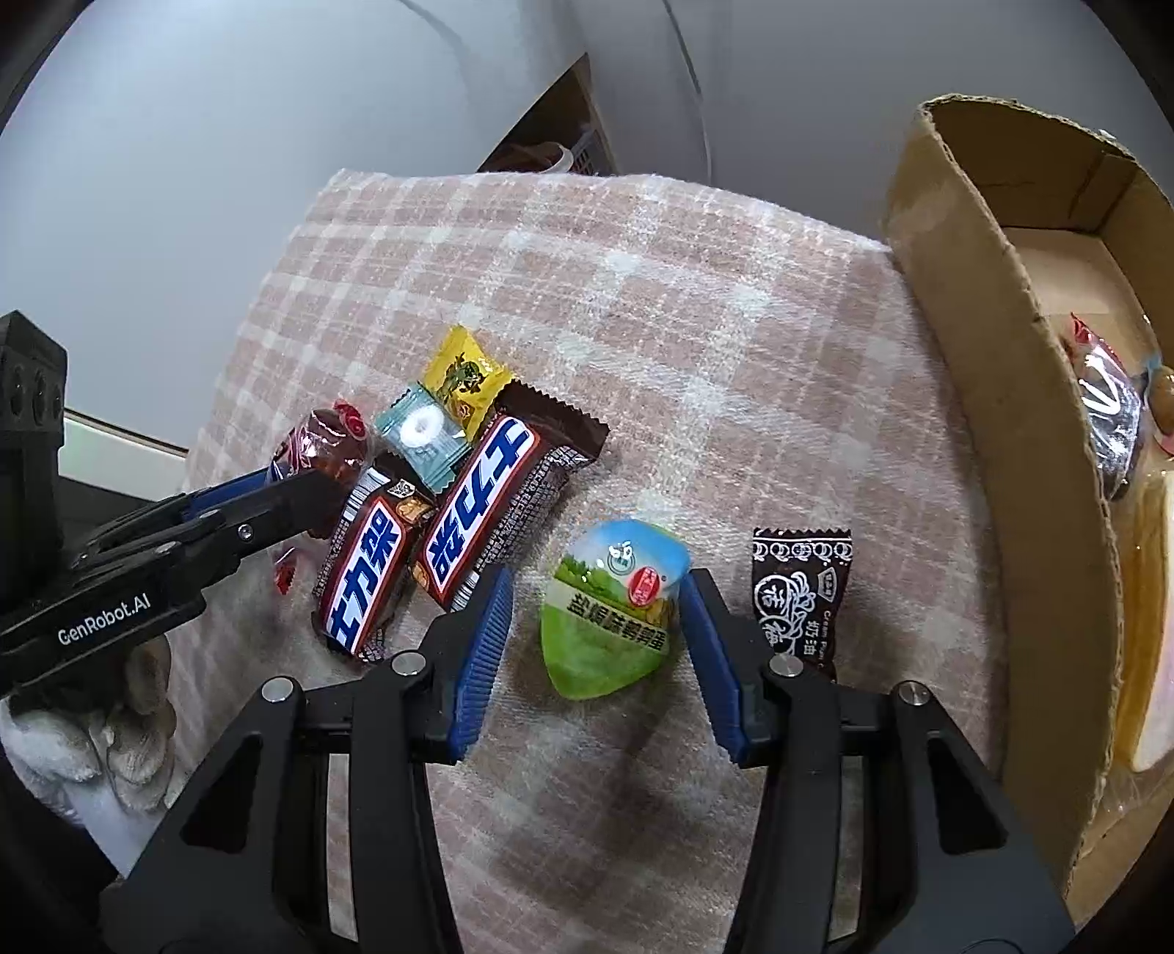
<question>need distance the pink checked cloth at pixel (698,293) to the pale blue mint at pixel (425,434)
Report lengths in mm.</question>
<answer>107mm.</answer>
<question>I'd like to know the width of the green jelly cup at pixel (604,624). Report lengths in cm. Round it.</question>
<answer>3cm.</answer>
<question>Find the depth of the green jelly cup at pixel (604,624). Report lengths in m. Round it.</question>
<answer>0.11m.</answer>
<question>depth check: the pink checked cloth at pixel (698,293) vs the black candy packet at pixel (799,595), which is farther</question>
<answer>The pink checked cloth.</answer>
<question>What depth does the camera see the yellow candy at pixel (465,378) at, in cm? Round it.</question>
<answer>15cm.</answer>
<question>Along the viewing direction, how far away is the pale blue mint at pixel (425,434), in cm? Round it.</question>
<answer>15cm.</answer>
